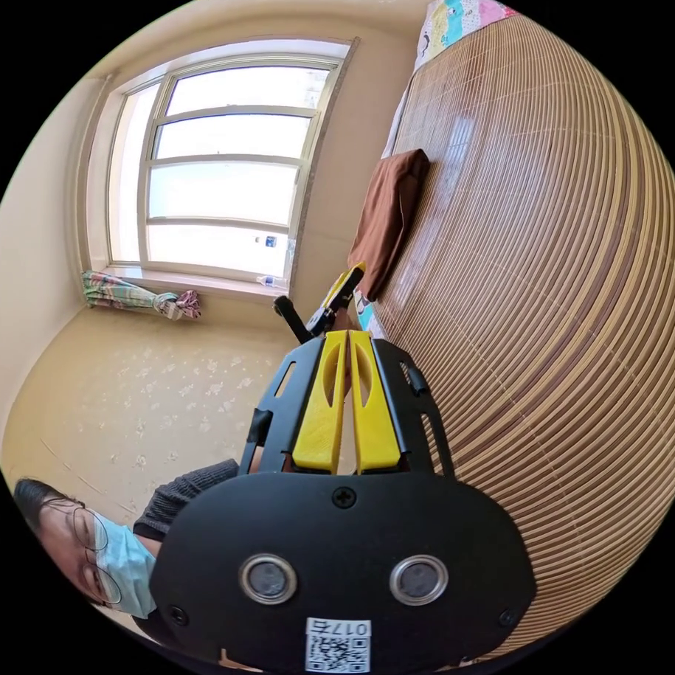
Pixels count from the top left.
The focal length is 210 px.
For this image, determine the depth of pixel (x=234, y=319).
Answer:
roughly 173cm
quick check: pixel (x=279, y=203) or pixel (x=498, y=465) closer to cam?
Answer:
pixel (x=498, y=465)
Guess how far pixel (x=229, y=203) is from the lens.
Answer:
roughly 135cm
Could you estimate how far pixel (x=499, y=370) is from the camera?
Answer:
roughly 19cm
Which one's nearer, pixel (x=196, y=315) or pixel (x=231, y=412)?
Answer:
pixel (x=231, y=412)
